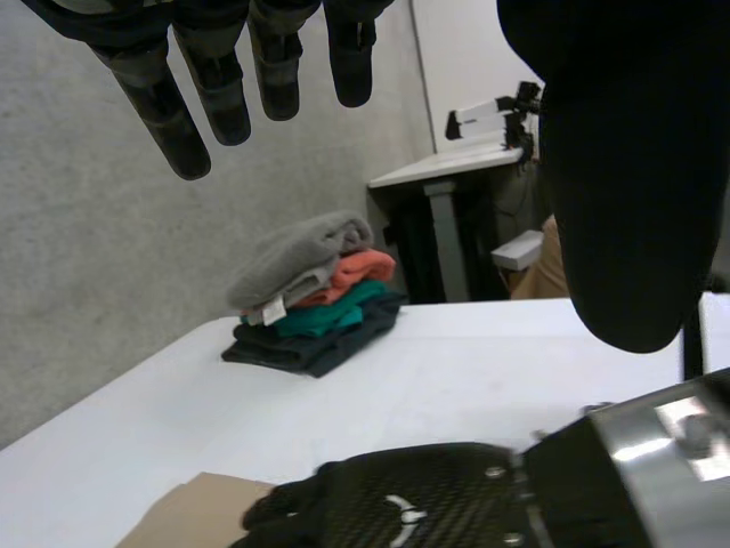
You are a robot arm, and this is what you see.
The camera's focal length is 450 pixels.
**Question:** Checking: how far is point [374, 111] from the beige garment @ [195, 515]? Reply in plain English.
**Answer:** About 180.6 centimetres apart.

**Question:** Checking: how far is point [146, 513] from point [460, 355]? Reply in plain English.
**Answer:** About 38.6 centimetres apart.

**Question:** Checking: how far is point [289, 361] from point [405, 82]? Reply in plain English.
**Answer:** About 204.5 centimetres apart.

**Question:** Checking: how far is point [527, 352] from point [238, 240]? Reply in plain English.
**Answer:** About 76.9 centimetres apart.

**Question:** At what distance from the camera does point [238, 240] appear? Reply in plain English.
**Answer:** Its depth is about 109.7 centimetres.

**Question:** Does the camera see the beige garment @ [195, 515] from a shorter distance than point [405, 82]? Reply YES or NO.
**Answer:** YES

